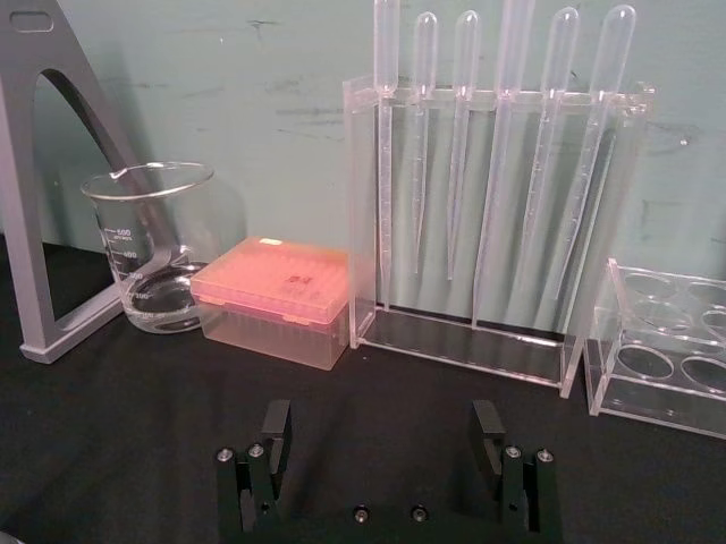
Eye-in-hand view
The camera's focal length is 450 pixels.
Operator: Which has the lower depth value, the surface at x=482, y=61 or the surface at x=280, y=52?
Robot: The surface at x=482, y=61
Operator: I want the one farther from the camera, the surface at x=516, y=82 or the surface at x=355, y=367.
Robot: The surface at x=355, y=367
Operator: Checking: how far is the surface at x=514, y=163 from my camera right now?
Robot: 11.7 inches
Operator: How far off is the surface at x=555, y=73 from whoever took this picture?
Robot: 10.3 inches
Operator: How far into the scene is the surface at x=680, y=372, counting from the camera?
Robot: 10.5 inches
